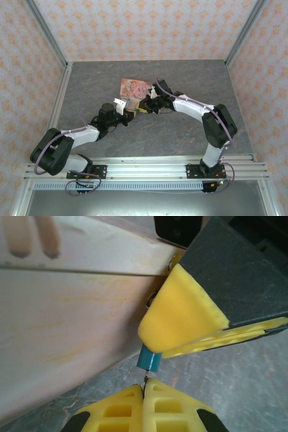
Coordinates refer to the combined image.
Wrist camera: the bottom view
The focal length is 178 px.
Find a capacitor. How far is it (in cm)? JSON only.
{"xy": [149, 361], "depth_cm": 9.1}
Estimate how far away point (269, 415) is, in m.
0.264
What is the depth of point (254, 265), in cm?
7.3
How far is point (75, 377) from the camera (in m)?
0.086
